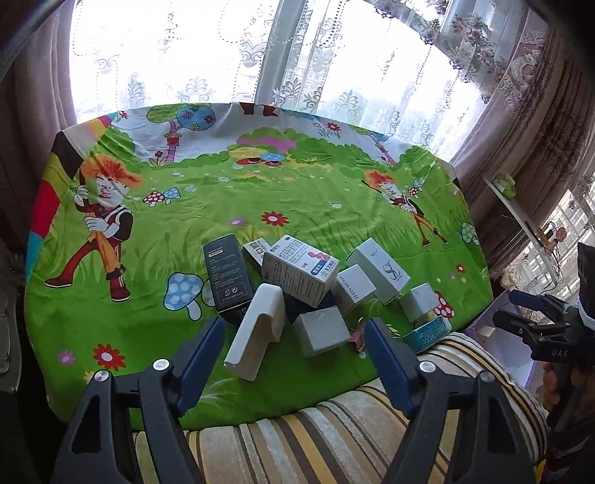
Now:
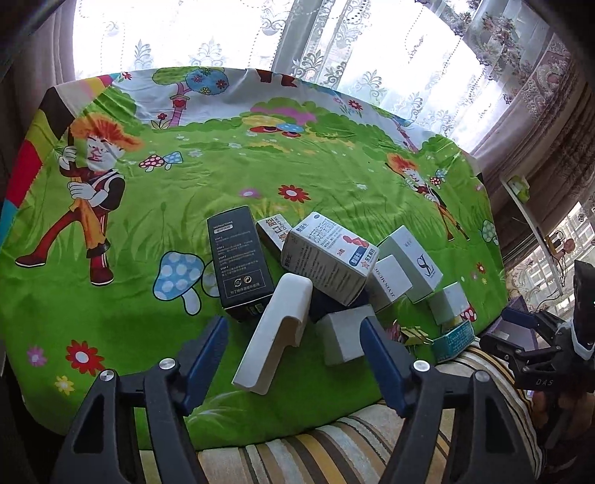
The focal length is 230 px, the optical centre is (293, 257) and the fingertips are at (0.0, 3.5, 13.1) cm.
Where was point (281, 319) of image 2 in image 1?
[257, 317]
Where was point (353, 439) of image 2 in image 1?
[334, 425]
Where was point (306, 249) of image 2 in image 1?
[278, 265]
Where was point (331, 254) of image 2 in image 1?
[297, 267]
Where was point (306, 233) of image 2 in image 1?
[278, 252]
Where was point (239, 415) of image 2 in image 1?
[233, 398]
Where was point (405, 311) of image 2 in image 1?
[376, 312]
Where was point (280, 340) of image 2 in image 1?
[260, 335]
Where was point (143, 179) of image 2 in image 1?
[147, 213]
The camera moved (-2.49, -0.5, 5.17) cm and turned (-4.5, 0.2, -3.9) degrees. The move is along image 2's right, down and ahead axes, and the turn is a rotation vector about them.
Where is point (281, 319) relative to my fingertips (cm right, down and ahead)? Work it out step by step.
Same point in image 1: (257, 317)
Lens distortion: small
Corrected for the turn = (257, 317) rotated by (4.5, -0.2, 3.9) degrees = (253, 296)
Parallax in x = 253 − 281 = -28 px
Pixels from centre = 253 − 293 = -40 px
Depth = (focal length × move right − pixels from centre × move ahead) ÷ parallax = (230 × (-2.49) − (-40) × 5.17) ÷ (-28) = (-572.7 − (-206.8)) ÷ (-28) = -365.9 ÷ (-28) = 13.1 cm
Right of the camera = (x − centre x) × depth ÷ focal length = (281 − 293) × 13.1 ÷ 230 = -0.7 cm
Down from the camera = (y − centre y) × depth ÷ focal length = (319 − 257) × 13.1 ÷ 230 = 3.5 cm
Offset = (right, down, depth) − fingertips = (-0.7, 3.5, 13.1) − (0.0, 3.5, 13.1) = (-0.7, 0.0, 0.0) cm
Between the fingers? yes
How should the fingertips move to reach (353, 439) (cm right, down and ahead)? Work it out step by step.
Same point in image 1: (334, 425)
Lens distortion: too large to triangulate
Estimated depth ≈ 12.4 cm
Right of the camera ≈ 4.4 cm
Down from the camera ≈ 13.3 cm
Offset = (right, down, depth) − fingertips = (4.4, 13.3, 12.4) − (0.0, 3.5, 13.1) = (4.4, 9.8, -0.7) cm
Between the fingers? no
